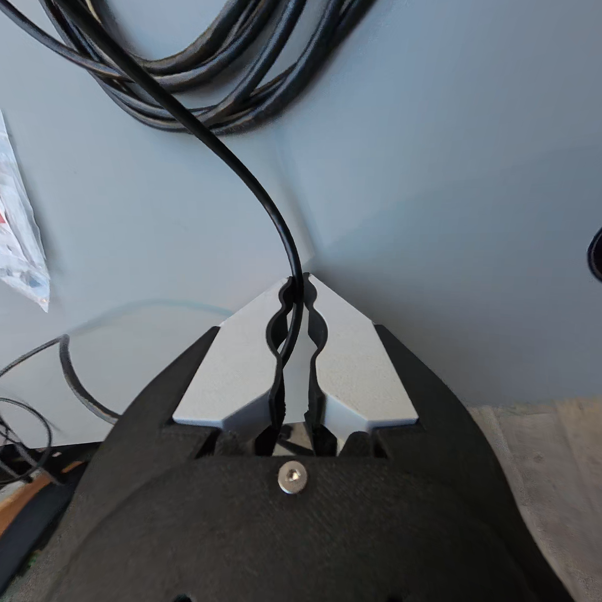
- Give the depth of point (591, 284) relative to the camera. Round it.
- ~4 inches.
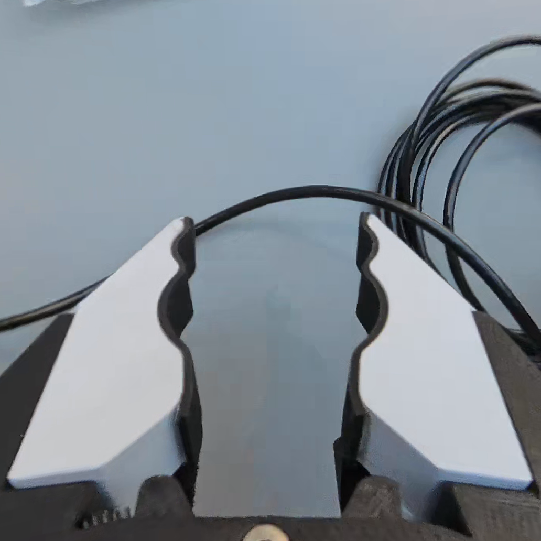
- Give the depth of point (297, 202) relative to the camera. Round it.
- ~10 inches.
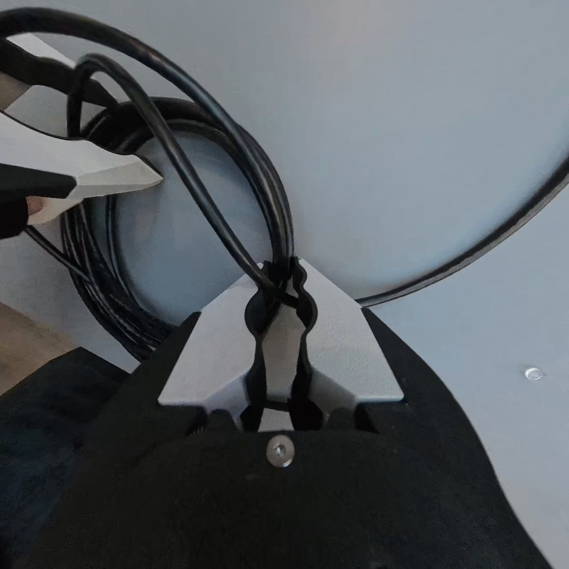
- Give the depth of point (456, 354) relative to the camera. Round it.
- ~6 inches.
